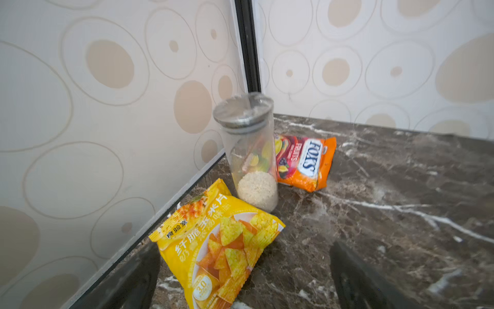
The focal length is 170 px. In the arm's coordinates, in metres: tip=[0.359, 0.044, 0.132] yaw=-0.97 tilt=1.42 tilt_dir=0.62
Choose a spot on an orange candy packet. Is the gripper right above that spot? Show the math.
Orange candy packet: at (304, 155)
Going straight down, the gripper lands: below the image
Offset right in the image ≈ 0.090 m
Offset up in the image ≈ 0.194 m
Image right, in the arm's axes = (cos(yaw), sin(yaw)) = (cos(-0.97), sin(-0.97)) = (0.565, -0.825)
Image up, in the arm's axes = (-sin(yaw), cos(yaw)) = (0.825, 0.565)
Move = offset right × image right + offset up × image up = 0.090 × (0.565, -0.825) + 0.194 × (0.825, 0.565) = (0.211, 0.035) m
New position = tip + move = (0.359, 0.044) + (0.211, 0.035) = (0.570, 0.079) m
Length of the move = √(0.211² + 0.035²) = 0.214 m
Lined up (within 0.02 m)? 0.214 ≥ 0.02, so no
